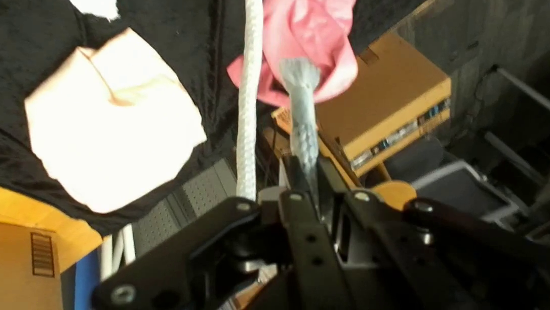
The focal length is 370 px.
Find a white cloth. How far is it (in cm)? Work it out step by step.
Location: (118, 133)
Endpoints: (44, 167), (177, 78)
Apparent size = √((177 − 44)² + (167 − 78)²) = 160 px
Physical size ≈ 21.4 cm
Depth = focal length × physical size / apparent size = 370 × 21.4 / 160 = 49.5 cm
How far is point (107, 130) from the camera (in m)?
0.472
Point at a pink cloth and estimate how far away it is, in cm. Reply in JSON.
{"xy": [307, 3], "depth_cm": 48.0}
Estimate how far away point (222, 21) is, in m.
0.486
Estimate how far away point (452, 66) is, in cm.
205.3
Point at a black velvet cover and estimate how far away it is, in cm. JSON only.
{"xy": [1, 26], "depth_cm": 38.9}
